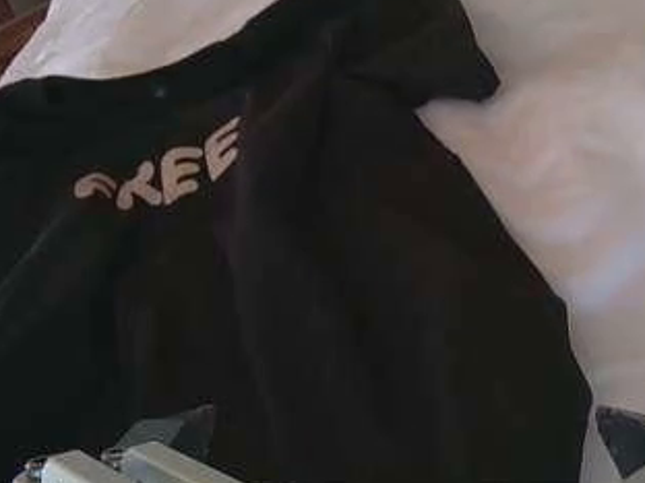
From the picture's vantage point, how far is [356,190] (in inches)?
17.87

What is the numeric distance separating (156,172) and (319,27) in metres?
0.17

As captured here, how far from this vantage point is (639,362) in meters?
0.30

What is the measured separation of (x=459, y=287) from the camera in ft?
1.15

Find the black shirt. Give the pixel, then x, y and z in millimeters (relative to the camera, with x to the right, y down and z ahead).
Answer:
(294, 275), at (-13, 17, 401)

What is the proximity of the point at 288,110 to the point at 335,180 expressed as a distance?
0.290 feet

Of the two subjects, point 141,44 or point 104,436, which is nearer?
point 104,436

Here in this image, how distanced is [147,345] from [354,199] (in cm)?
13.5

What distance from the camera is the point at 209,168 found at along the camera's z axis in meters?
0.60

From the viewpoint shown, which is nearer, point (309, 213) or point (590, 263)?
point (590, 263)

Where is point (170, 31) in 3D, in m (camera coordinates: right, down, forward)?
(-0.167, -0.233, 0.902)

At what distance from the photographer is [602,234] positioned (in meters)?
0.35

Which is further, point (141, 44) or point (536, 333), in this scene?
point (141, 44)

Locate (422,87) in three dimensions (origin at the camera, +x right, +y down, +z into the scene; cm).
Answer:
(6.6, -10.1, 52.7)

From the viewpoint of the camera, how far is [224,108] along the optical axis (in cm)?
64.4

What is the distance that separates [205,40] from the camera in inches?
32.54

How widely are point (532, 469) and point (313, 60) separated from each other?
40.4 centimetres

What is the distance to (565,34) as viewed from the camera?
514mm
